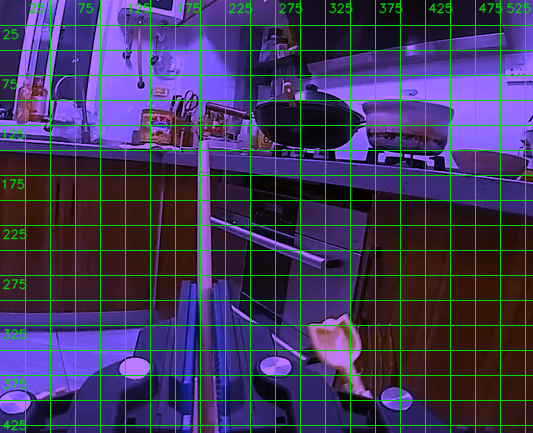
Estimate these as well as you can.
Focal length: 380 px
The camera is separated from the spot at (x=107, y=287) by 1484 mm.
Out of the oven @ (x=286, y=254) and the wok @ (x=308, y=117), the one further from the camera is the wok.
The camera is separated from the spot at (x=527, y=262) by 434 mm.
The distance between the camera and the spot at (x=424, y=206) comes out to 587 mm.
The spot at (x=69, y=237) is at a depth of 1358 mm.
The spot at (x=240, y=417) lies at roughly 70 mm from the camera.
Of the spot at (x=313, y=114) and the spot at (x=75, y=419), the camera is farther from the spot at (x=313, y=114).
